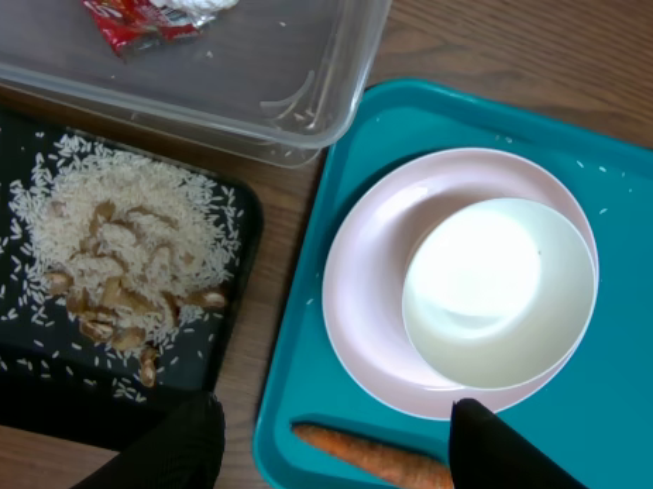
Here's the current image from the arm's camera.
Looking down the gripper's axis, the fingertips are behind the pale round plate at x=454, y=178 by 215 mm.
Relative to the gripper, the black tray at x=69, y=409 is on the left.
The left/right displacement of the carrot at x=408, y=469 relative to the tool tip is 50 mm to the right.
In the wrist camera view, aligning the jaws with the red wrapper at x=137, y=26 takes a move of 102 mm to the left and 75 mm up.
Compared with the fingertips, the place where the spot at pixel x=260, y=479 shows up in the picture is lower.
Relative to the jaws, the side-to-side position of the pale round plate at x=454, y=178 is 75 mm to the right.
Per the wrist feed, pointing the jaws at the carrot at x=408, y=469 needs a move down.
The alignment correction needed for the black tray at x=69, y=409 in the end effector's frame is 185 mm to the left and 162 mm down.
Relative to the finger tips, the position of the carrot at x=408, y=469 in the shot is lower.
